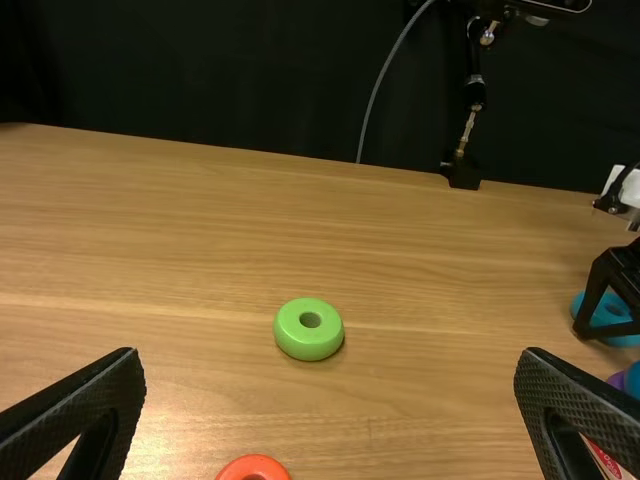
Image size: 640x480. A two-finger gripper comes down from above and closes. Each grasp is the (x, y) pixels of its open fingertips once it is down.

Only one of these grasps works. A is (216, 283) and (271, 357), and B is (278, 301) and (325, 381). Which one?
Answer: B

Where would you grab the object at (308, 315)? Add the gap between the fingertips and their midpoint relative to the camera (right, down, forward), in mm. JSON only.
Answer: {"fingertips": [[259, 326], [355, 344]], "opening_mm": 74, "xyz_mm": [-12, 74, 296]}

